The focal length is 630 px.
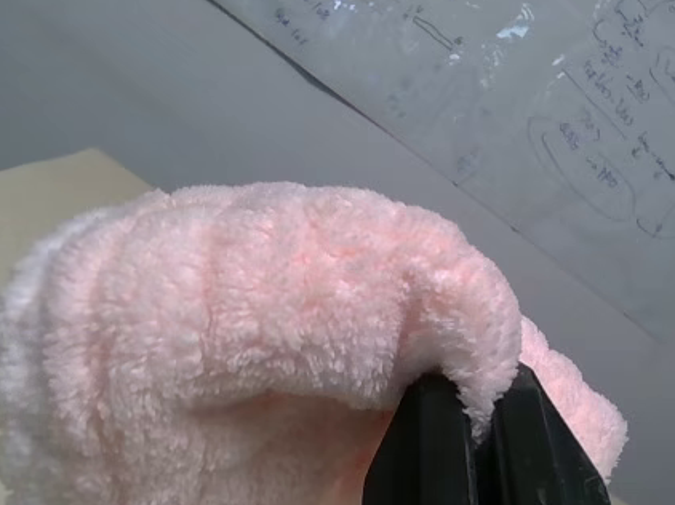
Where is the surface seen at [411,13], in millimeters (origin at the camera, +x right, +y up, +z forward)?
(152, 479, 1297)

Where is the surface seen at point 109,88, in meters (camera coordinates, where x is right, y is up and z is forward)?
(-0.469, 0.337, 1.392)

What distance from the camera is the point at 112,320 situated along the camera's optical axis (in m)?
0.102

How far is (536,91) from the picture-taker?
1316 mm

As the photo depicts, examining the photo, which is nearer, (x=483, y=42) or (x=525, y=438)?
(x=525, y=438)

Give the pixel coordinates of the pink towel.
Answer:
[248, 392]

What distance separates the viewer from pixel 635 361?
1496 mm

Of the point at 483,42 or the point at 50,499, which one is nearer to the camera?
the point at 50,499

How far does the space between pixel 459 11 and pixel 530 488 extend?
4.385 feet

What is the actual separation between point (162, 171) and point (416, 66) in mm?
592

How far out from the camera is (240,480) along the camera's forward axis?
121mm

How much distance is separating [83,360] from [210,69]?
133.8 cm

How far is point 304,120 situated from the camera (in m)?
1.379

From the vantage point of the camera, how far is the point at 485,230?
1.420 metres

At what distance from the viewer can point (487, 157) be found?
1366mm

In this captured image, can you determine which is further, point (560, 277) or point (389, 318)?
point (560, 277)

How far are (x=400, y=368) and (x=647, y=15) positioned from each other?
4.616ft

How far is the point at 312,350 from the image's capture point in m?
0.099
